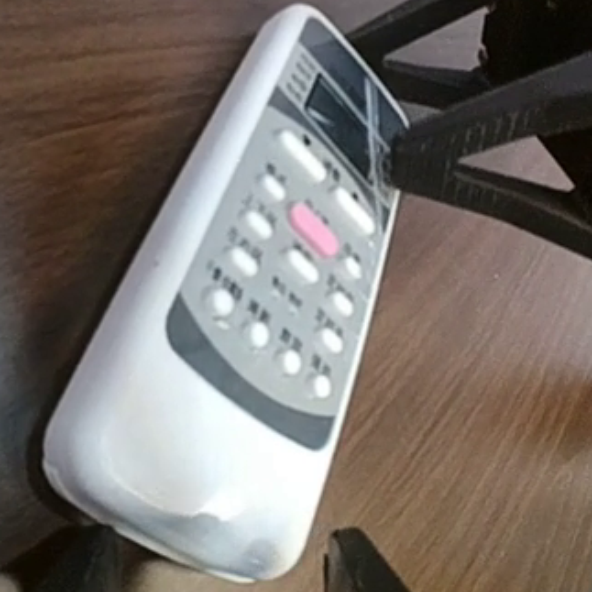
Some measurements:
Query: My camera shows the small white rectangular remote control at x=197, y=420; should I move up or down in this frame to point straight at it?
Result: up
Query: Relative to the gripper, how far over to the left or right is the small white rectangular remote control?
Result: left 4 mm
